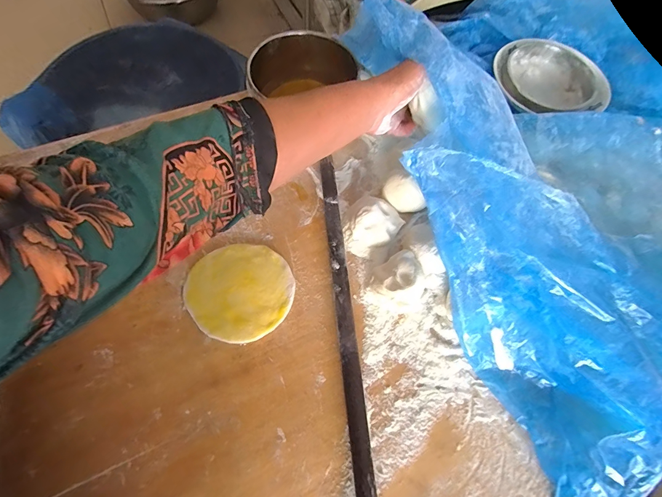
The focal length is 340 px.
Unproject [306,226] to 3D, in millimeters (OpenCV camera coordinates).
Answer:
(-35, -31, 477)

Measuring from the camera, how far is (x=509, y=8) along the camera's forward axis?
633 mm

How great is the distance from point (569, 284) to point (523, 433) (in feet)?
0.57

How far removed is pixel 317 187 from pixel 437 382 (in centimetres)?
30.2

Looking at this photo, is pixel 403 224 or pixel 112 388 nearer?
pixel 112 388

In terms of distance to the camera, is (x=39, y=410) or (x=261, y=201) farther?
(x=39, y=410)

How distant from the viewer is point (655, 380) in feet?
1.15

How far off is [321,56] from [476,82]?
0.786 ft

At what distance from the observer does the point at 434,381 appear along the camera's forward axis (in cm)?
40.0

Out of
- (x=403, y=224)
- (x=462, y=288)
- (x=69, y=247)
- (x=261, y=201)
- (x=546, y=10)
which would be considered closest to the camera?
(x=69, y=247)

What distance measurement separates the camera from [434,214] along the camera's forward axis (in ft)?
1.24

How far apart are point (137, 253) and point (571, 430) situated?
45.7 centimetres

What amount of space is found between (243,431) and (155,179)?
28.2 centimetres

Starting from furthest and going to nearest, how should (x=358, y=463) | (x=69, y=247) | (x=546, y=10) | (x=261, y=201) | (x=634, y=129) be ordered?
(x=546, y=10) → (x=634, y=129) → (x=358, y=463) → (x=261, y=201) → (x=69, y=247)

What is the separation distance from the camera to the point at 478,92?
0.36 metres

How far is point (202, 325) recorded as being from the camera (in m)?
0.41

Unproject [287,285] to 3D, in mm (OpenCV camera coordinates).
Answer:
(-55, 47, 431)

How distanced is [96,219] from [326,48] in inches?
16.93

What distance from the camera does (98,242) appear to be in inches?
7.41

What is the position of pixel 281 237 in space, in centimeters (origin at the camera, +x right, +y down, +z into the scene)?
(-6.7, -1.5, 46.6)

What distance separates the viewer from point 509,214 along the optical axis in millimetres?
360

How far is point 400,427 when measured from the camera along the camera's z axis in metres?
0.38

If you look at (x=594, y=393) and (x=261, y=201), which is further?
(x=594, y=393)
